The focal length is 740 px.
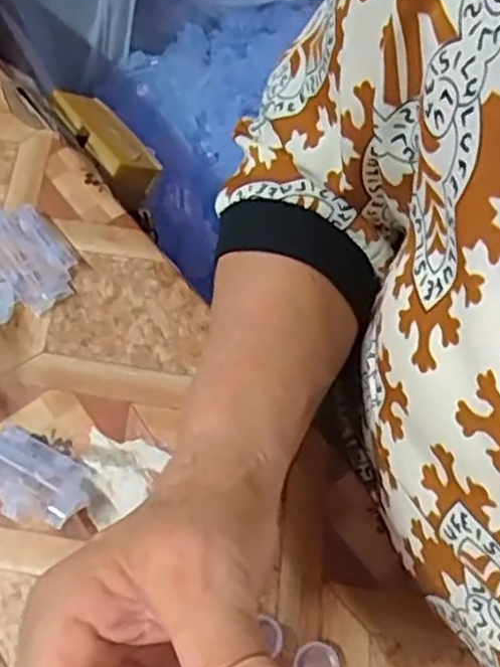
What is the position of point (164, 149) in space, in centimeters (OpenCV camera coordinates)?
(-10.6, -23.0, 93.0)

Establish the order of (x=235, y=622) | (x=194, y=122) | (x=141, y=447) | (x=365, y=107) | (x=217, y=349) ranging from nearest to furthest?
(x=235, y=622) → (x=365, y=107) → (x=217, y=349) → (x=141, y=447) → (x=194, y=122)

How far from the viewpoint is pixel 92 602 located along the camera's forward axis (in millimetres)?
222

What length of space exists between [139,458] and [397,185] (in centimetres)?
18.9

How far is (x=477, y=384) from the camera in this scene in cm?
22.9

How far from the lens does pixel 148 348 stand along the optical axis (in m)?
0.41

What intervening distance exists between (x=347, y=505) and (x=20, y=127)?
308 millimetres

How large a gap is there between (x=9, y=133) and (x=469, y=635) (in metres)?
0.39

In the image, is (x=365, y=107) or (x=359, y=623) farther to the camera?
(x=359, y=623)

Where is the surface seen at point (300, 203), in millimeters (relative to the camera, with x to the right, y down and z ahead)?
(24, -62, 353)

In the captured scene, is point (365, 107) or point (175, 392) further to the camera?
point (175, 392)

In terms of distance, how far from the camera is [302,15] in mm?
1142

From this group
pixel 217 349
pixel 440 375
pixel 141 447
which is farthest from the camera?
pixel 141 447

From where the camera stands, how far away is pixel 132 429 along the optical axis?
0.39 meters

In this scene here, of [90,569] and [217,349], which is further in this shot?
[217,349]

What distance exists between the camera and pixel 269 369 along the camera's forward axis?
30.8 centimetres

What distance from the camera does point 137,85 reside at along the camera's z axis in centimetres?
100.2

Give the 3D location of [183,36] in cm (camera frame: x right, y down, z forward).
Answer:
(-9.7, -43.6, 109.1)

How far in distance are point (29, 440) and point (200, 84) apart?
704mm

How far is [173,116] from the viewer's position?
37.13 inches

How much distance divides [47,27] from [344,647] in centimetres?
88.3

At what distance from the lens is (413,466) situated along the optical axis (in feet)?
0.90

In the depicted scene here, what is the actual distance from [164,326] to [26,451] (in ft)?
0.32
